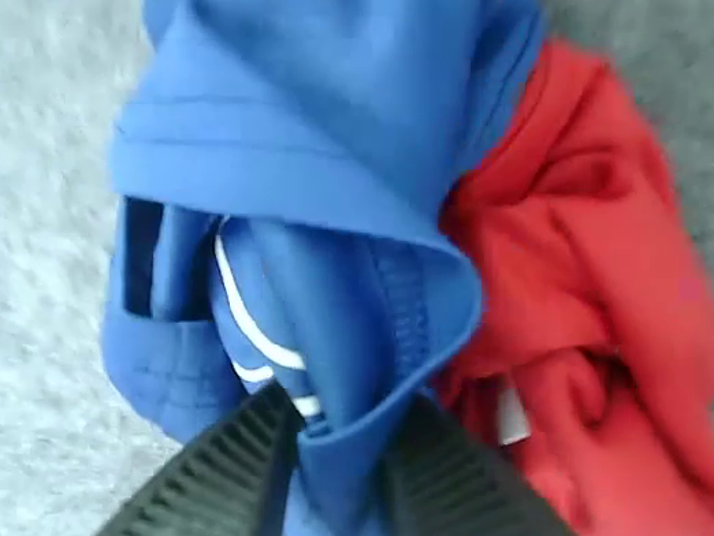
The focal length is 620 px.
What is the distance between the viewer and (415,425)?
0.11m

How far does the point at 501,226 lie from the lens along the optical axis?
5.39 inches

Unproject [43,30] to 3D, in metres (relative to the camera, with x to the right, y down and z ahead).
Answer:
(-0.102, -0.077, 0.205)

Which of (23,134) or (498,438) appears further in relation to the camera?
(23,134)

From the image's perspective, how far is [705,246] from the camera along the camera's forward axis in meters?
0.18

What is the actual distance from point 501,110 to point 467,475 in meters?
0.08

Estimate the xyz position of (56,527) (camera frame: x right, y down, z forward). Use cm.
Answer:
(-11.5, 9.9, 23.8)

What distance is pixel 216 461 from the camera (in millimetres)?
100

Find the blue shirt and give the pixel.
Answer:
(319, 115)

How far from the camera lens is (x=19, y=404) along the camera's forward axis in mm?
231

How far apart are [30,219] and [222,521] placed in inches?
6.67

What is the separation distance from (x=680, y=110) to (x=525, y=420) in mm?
107

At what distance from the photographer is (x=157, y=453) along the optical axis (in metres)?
0.23

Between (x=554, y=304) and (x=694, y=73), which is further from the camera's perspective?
(x=694, y=73)

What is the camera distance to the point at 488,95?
136 mm

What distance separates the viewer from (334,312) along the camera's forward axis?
0.10 m

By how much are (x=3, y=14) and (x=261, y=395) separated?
170mm

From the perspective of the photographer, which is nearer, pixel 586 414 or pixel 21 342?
pixel 586 414
